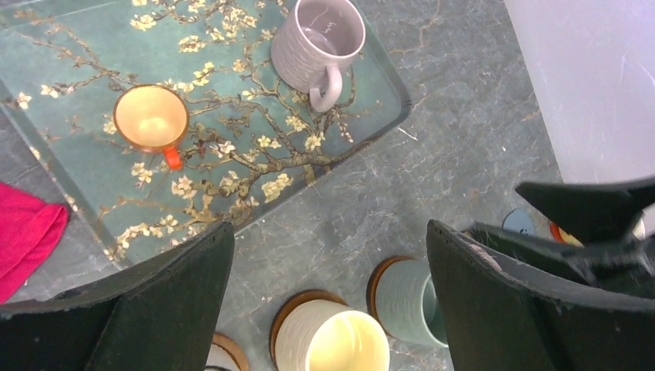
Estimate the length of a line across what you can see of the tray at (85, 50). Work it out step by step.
Real span ≈ 41.0 cm
Edge pixels: (21, 133), (382, 133)
Apparent span = 382 − 21 = 361 px
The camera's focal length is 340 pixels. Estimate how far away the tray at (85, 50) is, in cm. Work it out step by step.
Depth = focal length × real span ÷ apparent span = 340 × 41.0 ÷ 361 = 38.6 cm
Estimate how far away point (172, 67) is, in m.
0.386
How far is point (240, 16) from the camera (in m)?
0.434
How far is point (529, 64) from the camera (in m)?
0.706
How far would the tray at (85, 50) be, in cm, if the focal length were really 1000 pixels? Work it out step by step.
Depth = focal length × real span ÷ apparent span = 1000 × 41.0 ÷ 361 = 113.6 cm
